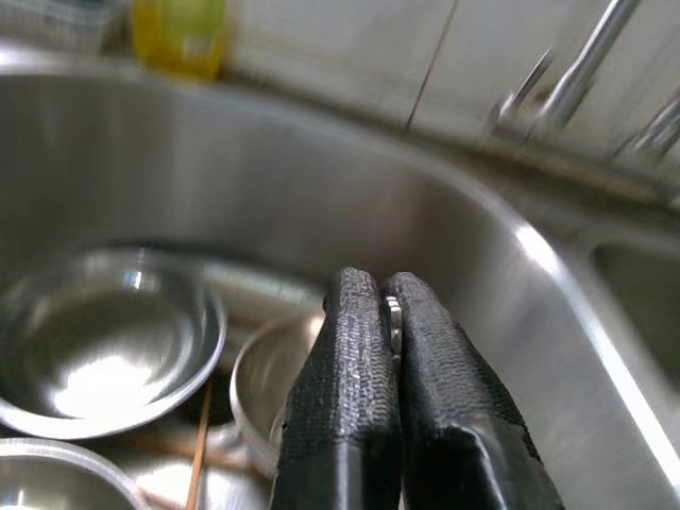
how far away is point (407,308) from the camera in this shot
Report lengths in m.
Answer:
0.079 m.
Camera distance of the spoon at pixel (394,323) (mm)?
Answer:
Close to 77 mm.
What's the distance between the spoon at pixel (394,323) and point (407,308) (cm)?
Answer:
Straight line: 0.4 cm.
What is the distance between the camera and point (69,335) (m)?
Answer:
The camera is 0.376 m from point (69,335).
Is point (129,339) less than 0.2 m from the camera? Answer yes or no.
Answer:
No
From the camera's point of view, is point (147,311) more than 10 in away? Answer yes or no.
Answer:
Yes
